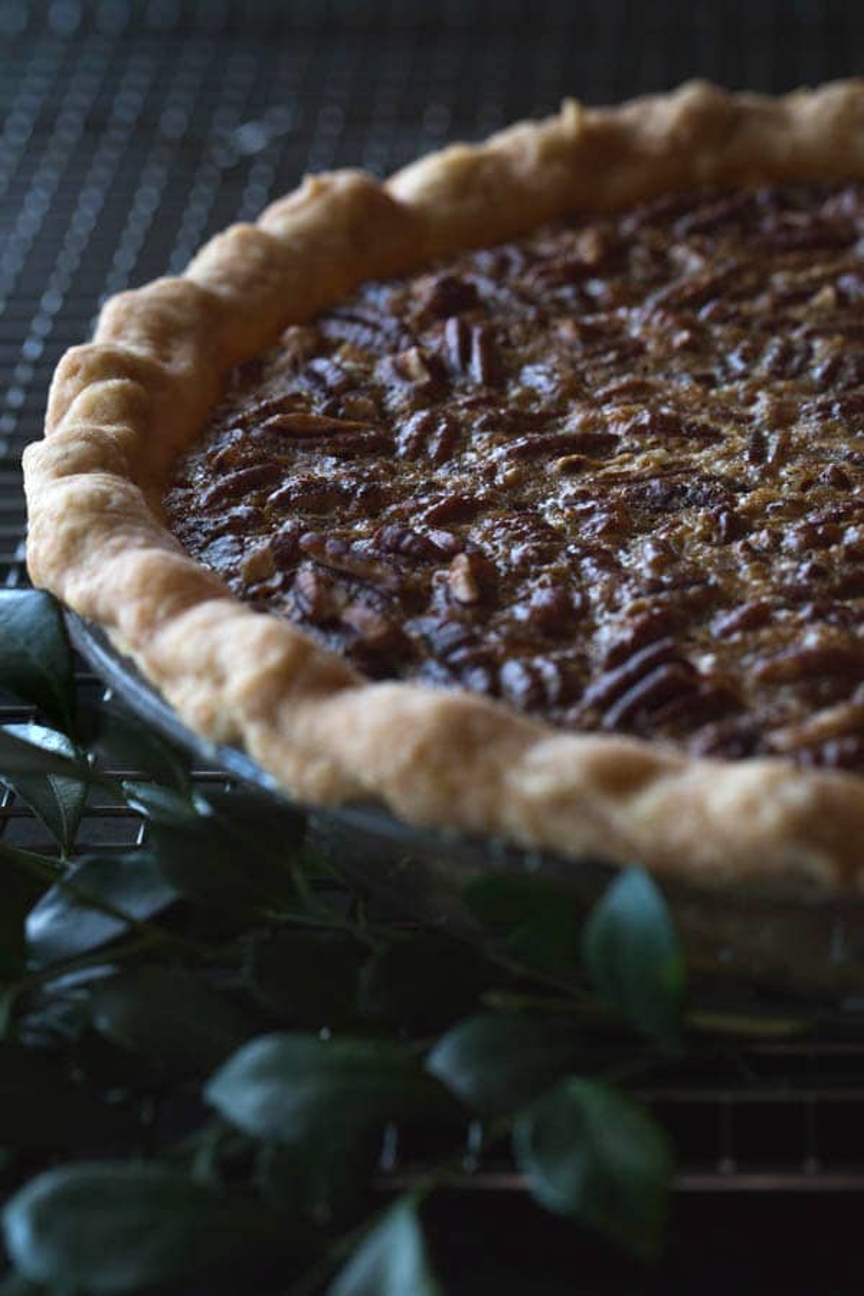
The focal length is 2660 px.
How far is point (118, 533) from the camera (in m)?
0.60
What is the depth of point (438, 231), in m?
0.78
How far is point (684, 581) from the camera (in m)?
0.60
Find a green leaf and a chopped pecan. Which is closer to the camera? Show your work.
Green leaf: at (317, 1086), depth ~ 49.5 cm
Chopped pecan: at (350, 560), depth ~ 61.0 cm
Depths: 49.5 < 61.0
Closer: green leaf
